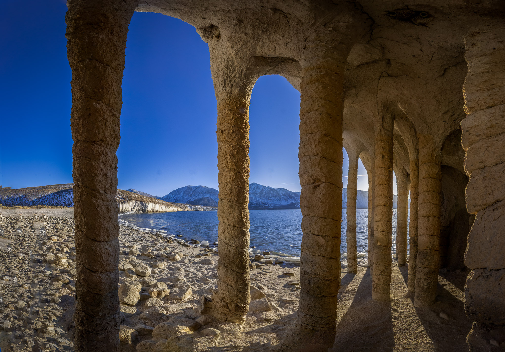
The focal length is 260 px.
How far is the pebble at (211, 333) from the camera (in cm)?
467.6
